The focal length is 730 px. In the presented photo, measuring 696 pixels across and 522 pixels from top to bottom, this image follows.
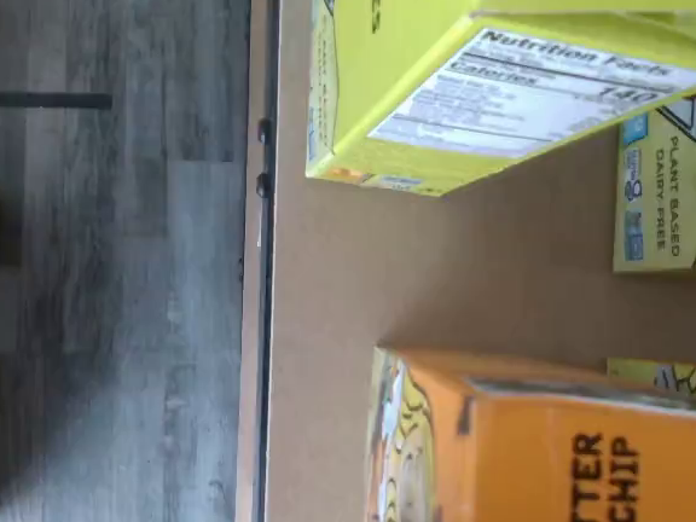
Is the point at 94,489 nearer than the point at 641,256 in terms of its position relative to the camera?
No

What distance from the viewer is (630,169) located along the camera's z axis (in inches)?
10.10

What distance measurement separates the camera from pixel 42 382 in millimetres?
917

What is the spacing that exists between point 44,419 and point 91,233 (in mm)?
238

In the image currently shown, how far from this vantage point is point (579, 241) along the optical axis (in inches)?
10.33

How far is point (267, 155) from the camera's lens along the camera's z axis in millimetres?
266

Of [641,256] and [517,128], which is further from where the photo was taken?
[641,256]

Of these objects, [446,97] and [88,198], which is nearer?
[446,97]

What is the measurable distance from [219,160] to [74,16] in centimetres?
25.6

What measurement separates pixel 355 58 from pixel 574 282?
12.8cm

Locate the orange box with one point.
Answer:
[570, 454]

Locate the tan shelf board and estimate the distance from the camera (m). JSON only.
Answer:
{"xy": [329, 273], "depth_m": 0.250}

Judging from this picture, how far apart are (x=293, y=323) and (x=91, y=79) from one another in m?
0.809

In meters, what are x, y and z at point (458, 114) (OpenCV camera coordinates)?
(0.024, -0.031, 0.155)

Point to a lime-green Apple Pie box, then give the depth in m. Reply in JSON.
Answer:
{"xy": [450, 80], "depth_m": 0.134}

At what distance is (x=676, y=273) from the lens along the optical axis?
9.52 inches

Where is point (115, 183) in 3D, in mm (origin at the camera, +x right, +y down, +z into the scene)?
(-298, -100, 946)

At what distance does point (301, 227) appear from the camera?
0.250m

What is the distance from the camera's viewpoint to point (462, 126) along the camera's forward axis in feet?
0.536

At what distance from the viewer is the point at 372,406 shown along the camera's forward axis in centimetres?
24.0
